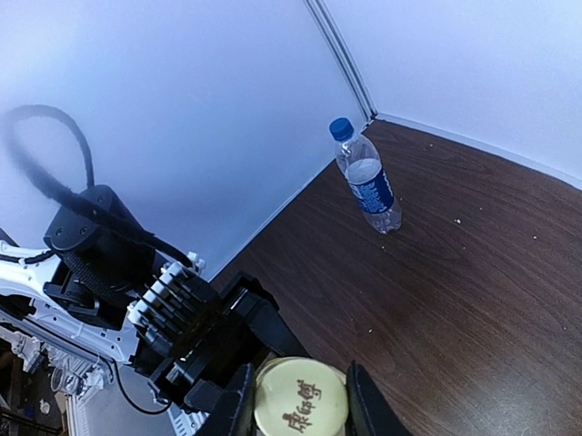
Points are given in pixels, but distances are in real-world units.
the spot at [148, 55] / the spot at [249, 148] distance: 12.0 inches
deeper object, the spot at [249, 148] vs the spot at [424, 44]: the spot at [249, 148]
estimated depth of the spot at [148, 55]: 19.1 inches
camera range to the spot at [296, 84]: 26.9 inches
